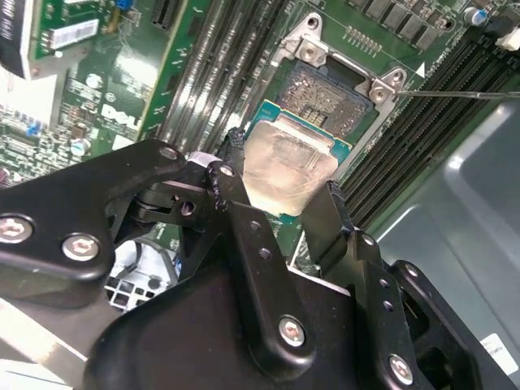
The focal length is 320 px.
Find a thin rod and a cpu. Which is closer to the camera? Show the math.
Thin rod: at (463, 93), depth ~ 17.5 cm
Cpu: at (283, 166), depth ~ 14.5 cm
Comparison: 14.5 < 17.5
Answer: cpu
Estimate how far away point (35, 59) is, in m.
0.112
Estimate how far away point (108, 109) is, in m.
0.191
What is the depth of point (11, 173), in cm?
21.8
